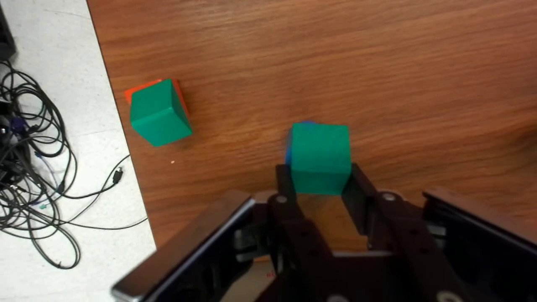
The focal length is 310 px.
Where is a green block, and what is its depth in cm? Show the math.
Position in the image: (321, 146)
Edges: (316, 194), (320, 123)
Span in pixels = sqrt((320 - 316)^2 + (194 - 123)^2) = 71 px
Real span: about 4.1 cm
Depth = focal length * real span / span in pixels = 310 * 4.1 / 71 = 17.9 cm
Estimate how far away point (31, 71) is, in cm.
106.1
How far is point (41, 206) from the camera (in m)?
1.182
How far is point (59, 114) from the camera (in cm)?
108.6
